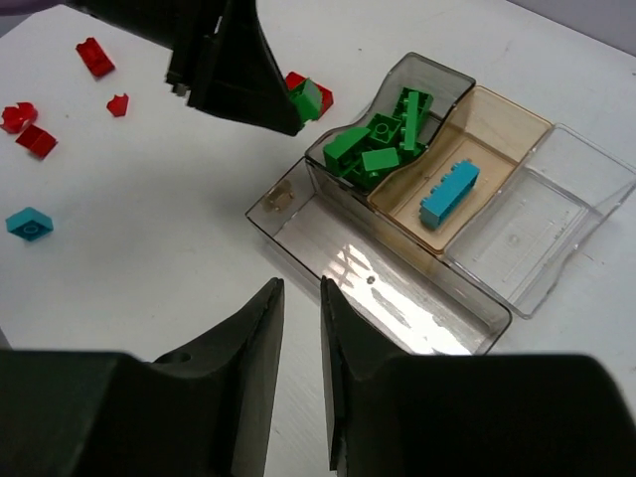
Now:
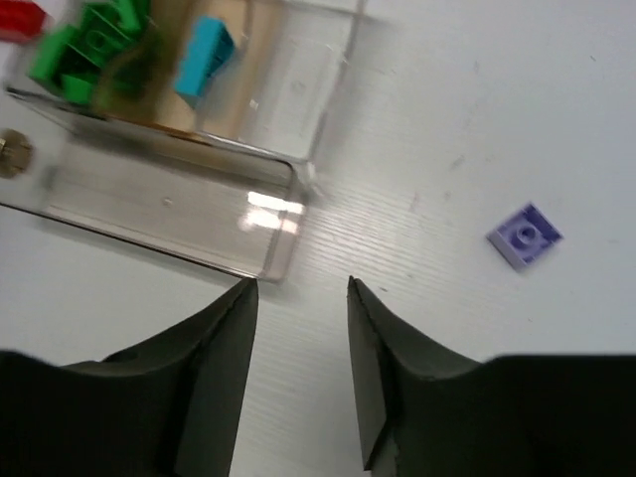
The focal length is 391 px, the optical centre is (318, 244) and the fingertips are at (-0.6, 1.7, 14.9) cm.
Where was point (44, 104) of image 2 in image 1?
[320, 173]
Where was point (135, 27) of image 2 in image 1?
[413, 149]
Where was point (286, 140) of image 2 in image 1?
[489, 277]
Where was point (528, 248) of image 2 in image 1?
out of view
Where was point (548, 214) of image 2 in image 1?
out of view
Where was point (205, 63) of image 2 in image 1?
[454, 196]
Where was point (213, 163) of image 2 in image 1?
[417, 265]
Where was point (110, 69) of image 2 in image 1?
[389, 174]
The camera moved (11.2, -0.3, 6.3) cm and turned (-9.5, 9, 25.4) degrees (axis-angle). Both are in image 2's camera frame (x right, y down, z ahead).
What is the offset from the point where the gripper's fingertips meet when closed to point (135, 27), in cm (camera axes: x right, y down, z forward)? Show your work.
Same point in image 1: (413, 149)
Lens distortion: small
Without the rotation = (413, 149) rotated by (9.5, -9, -25.4) degrees = (289, 61)
Disparity in x = 289 - 135 = 154 px
Pixels from centre = 289 - 318 = -29 px
Depth = (focal length * move right - pixels from centre * move ahead) / disparity = (391 * 11.2 - (-29) * 6.3) / 154 = (4379.2 - (-182.7)) / 154 = 4561.9 / 154 = 29.6 cm
Right of the camera ~ -14.1 cm
Down from the camera ~ -16.7 cm
From the fingertips = (right, down, depth) - fingertips = (-14.1, -16.7, 29.6) - (-0.6, 1.7, 14.9) = (-13.5, -18.4, 14.7) cm
Would closing now pinch that exact spot? no
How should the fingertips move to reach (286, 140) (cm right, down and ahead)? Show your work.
Same point in image 1: (489, 277)
Lens distortion: small
Without the rotation = (489, 277) rotated by (9.5, -9, -25.4) degrees = (407, 153)
Disparity in x = 407 - 286 = 121 px
Pixels from centre = 407 - 318 = 89 px
Depth = (focal length * move right - pixels from centre * move ahead) / disparity = (391 * 11.2 - 89 * 6.3) / 121 = (4379.2 - 560.7) / 121 = 3818.5 / 121 = 31.6 cm
Right of the camera = (x - centre x) * depth / focal length = (286 - 318) * 31.6 / 391 = -2.6 cm
Down from the camera = (y - centre y) * depth / focal length = (140 - 244) * 31.6 / 391 = -8.4 cm
From the fingertips = (right, down, depth) - fingertips = (-2.6, -8.4, 31.6) - (-0.6, 1.7, 14.9) = (-2.0, -10.1, 16.7) cm
Would closing now pinch that exact spot? no
